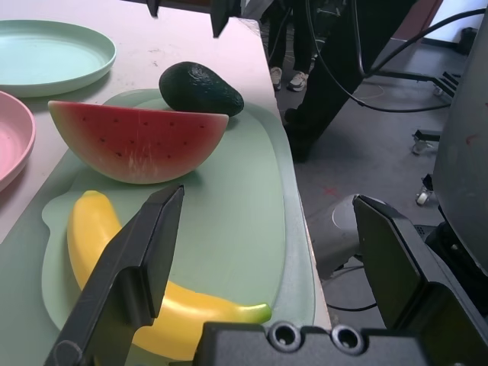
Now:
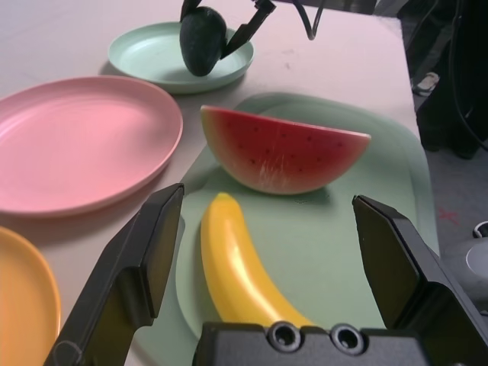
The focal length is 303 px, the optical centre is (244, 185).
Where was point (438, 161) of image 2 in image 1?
[313, 146]
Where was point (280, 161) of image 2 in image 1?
[147, 150]
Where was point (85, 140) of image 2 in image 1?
out of view
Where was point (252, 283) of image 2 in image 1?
hidden
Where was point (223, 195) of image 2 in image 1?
[91, 193]
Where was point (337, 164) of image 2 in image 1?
[202, 146]
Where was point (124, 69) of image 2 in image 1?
out of view
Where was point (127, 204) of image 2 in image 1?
out of view
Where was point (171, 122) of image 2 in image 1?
[24, 126]
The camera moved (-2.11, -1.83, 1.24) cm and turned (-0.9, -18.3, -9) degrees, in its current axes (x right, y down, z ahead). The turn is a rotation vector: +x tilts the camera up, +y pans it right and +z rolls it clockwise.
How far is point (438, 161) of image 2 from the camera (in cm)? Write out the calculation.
In image 1: (313, 146)
Lens distortion: small
Corrected for the turn = (313, 146) rotated by (0.9, 18.3, 9) degrees = (434, 157)
Parallax in x = 434 - 438 = -4 px, too small to triangulate
Depth ≈ 138.6 cm
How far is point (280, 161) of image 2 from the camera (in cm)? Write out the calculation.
In image 1: (147, 150)
Lens distortion: small
Corrected for the turn = (147, 150) rotated by (0.9, 18.3, 9) degrees = (253, 140)
Parallax in x = 253 - 280 = -27 px
Pixels from centre = 253 - 244 = 9 px
Depth = (focal length · move right - pixels from centre · move ahead) / parallax = (303 · (-2.11) - 9 · 1.24) / (-27) = (-639.33 - 11.16) / (-27) = -650.49 / (-27) = 24.1 cm
